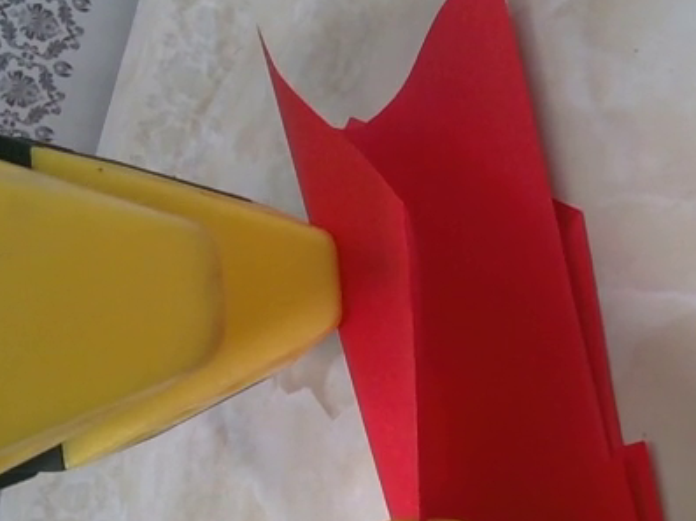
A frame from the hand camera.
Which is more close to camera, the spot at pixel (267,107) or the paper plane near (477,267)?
paper plane near (477,267)
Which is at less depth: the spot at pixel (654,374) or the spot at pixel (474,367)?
spot at pixel (654,374)
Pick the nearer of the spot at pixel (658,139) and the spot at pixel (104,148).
spot at pixel (658,139)
